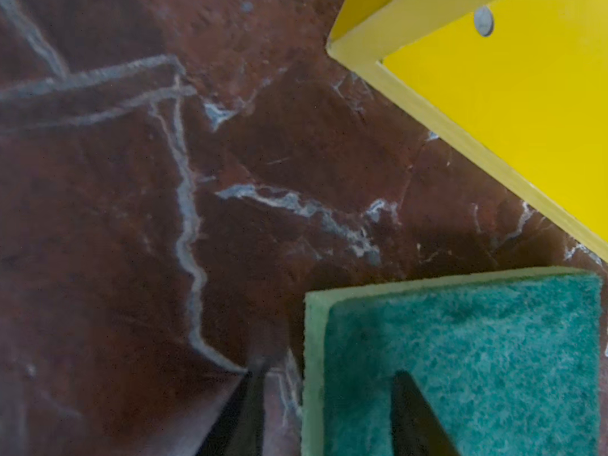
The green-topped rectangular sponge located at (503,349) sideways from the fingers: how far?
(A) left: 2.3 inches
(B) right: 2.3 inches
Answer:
(B) right: 2.3 inches
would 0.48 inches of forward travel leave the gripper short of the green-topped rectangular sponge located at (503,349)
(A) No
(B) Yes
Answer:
(B) Yes
